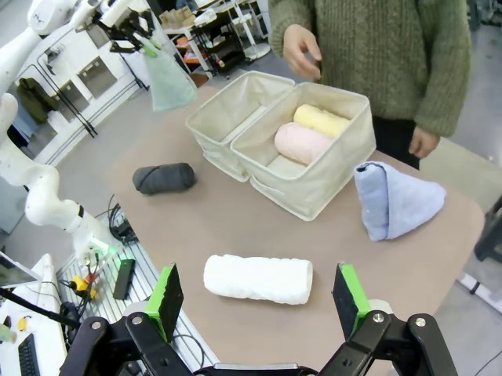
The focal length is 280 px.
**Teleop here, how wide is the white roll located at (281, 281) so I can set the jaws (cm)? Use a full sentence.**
The white roll located at (281, 281) has a width of 8.0 centimeters.

